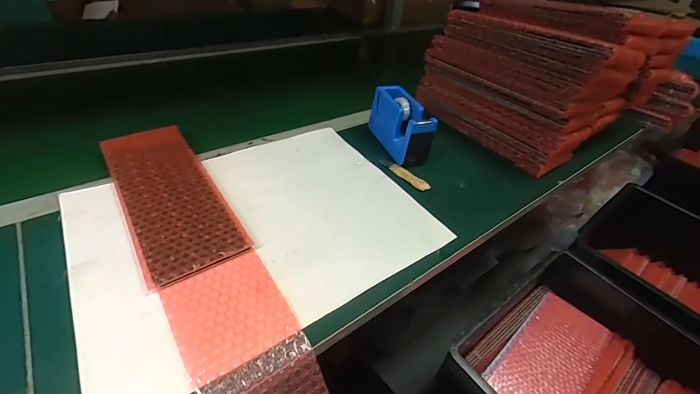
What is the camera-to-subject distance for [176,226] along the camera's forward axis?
37.3cm

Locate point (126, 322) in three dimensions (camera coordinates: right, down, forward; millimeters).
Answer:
(-200, 112, 299)

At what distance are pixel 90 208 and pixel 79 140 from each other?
0.644 m

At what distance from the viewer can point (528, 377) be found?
0.605 metres

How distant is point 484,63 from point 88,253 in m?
0.612

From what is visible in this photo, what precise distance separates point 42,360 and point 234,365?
152mm

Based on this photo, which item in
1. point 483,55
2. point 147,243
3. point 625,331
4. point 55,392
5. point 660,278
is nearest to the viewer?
point 55,392

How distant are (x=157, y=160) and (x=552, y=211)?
4.285 ft

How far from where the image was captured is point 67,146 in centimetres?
85.1

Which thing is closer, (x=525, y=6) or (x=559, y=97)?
(x=559, y=97)

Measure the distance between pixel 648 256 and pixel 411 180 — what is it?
3.253 feet

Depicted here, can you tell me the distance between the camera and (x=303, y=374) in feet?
0.955

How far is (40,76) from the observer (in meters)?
0.793

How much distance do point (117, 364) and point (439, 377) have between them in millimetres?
568

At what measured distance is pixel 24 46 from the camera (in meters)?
1.976

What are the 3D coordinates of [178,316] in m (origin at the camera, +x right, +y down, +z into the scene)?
(-0.155, 0.108, 0.302)

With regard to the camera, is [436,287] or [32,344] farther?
[436,287]

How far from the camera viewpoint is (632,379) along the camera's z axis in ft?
2.154

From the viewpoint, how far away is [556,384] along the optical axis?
23.45 inches

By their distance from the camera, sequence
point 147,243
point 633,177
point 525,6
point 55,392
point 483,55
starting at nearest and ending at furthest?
1. point 55,392
2. point 147,243
3. point 483,55
4. point 525,6
5. point 633,177

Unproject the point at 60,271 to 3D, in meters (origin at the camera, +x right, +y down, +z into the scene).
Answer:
(-0.283, 0.073, 0.328)

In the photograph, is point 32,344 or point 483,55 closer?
point 32,344

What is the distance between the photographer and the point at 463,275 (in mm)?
792
